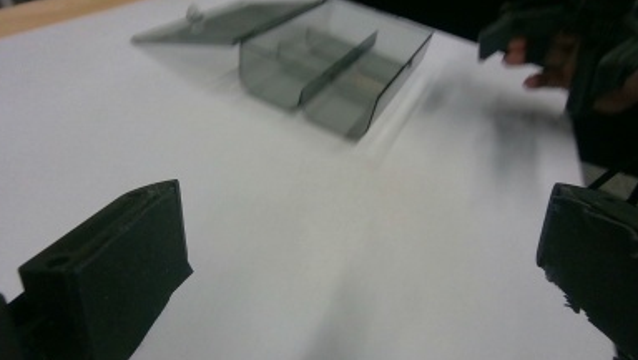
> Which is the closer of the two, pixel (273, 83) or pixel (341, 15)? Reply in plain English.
Pixel (273, 83) is closer.
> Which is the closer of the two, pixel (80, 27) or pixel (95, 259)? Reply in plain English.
Pixel (95, 259) is closer.
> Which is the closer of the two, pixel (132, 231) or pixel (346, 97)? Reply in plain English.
Pixel (132, 231) is closer.
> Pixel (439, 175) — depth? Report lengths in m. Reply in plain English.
Close to 0.286 m.
